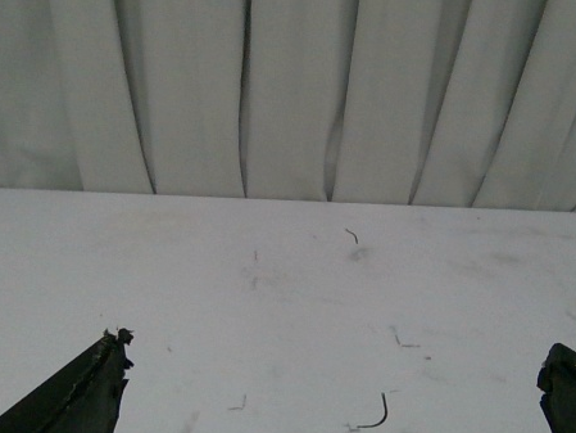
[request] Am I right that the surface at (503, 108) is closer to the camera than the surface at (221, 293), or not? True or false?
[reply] false
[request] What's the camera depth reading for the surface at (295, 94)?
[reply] about 0.606 meters
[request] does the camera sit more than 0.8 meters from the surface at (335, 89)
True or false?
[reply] false
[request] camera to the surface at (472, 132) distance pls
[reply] about 0.634 meters
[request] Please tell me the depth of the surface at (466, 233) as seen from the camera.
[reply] about 0.650 meters
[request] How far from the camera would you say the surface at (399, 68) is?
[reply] about 0.582 meters
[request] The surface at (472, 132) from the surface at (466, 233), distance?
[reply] about 0.125 meters
